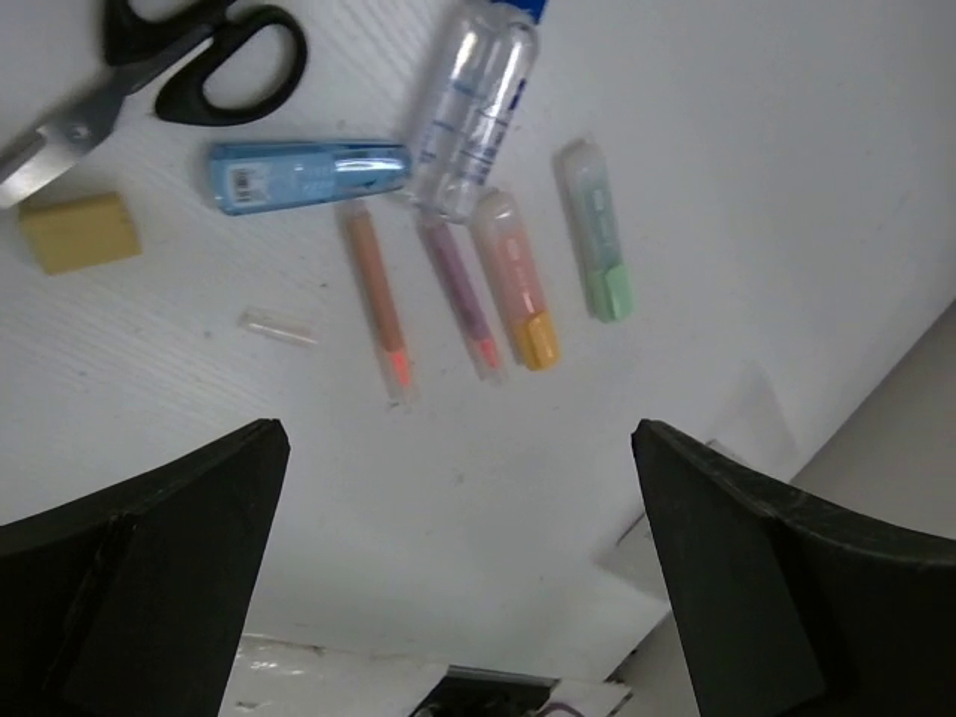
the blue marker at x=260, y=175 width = 2.3 cm
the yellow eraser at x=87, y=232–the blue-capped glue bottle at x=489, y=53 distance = 16.9 cm
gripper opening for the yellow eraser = 2.3 cm
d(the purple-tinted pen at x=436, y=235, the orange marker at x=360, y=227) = 4.0 cm
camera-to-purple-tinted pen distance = 28.6 cm
